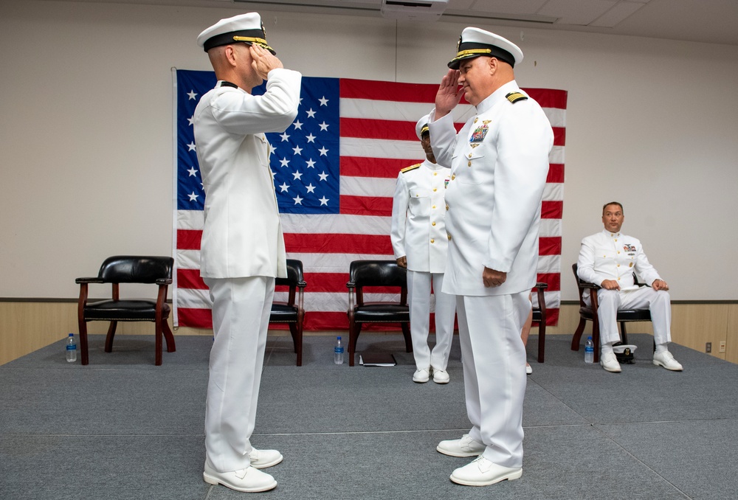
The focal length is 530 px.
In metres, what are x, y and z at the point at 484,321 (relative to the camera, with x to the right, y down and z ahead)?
(0.47, 0.29, 2.14)

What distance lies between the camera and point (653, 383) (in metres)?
3.77

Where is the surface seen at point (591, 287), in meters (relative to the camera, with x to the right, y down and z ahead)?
(1.89, 0.32, 4.49)

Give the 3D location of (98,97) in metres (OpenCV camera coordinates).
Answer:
(-2.58, -1.45, 5.05)

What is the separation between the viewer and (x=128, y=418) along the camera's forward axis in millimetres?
2865

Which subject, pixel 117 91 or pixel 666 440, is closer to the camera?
pixel 666 440

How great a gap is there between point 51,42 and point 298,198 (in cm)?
273

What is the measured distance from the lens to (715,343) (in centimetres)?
580

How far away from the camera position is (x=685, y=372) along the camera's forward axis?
162 inches

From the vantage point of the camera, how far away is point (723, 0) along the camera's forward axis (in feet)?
15.3

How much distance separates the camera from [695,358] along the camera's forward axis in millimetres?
4582

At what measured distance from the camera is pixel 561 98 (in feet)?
17.7

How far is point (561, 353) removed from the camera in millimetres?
4688

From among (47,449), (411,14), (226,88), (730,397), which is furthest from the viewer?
(411,14)

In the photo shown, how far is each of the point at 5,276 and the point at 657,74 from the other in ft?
22.7

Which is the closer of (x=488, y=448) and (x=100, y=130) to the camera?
(x=488, y=448)

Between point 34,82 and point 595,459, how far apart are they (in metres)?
5.52

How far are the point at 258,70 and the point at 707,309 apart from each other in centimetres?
572

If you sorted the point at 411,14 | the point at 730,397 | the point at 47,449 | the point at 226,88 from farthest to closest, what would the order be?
the point at 411,14 > the point at 730,397 > the point at 47,449 > the point at 226,88

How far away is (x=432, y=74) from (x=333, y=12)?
3.74ft

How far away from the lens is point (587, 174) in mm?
5598

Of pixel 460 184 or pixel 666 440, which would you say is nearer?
pixel 460 184

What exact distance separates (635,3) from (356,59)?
2.57 m
